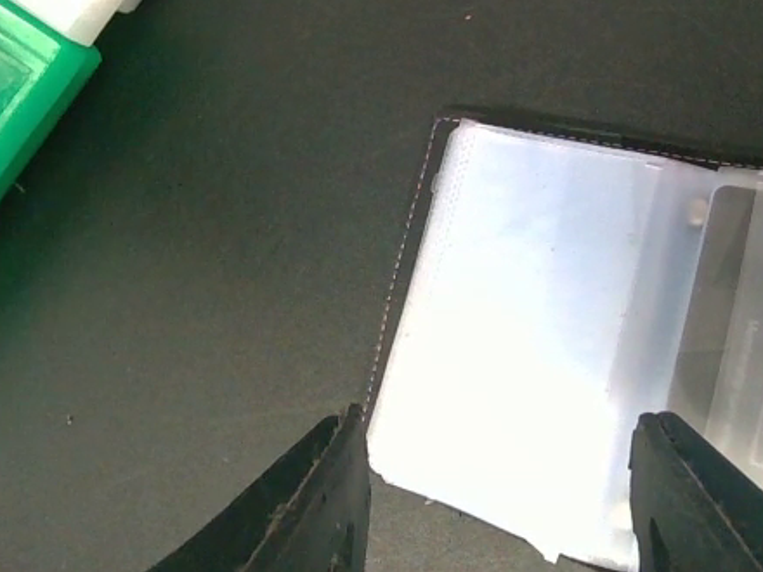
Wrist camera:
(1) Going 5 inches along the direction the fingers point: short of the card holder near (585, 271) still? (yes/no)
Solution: no
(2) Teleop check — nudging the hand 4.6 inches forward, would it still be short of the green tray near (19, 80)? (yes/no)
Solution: yes
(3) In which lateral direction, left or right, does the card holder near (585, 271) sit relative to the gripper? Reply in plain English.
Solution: Right, I think.
